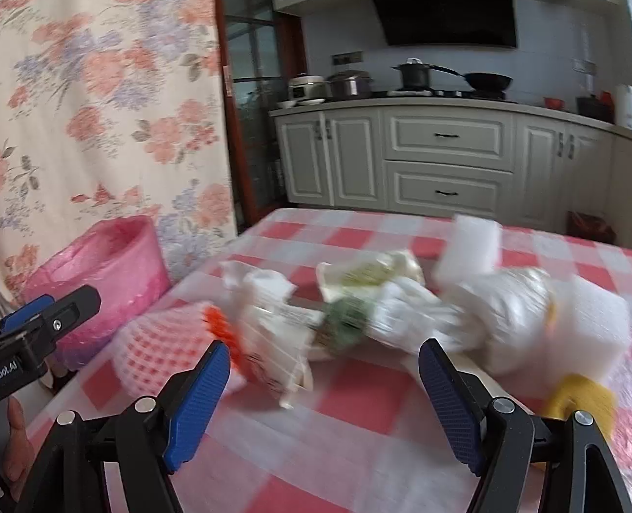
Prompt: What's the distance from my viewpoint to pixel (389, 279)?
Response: Maybe 271 millimetres.

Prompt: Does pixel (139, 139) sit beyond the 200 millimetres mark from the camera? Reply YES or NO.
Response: YES

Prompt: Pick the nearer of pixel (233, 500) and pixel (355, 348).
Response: It looks like pixel (233, 500) is nearer.

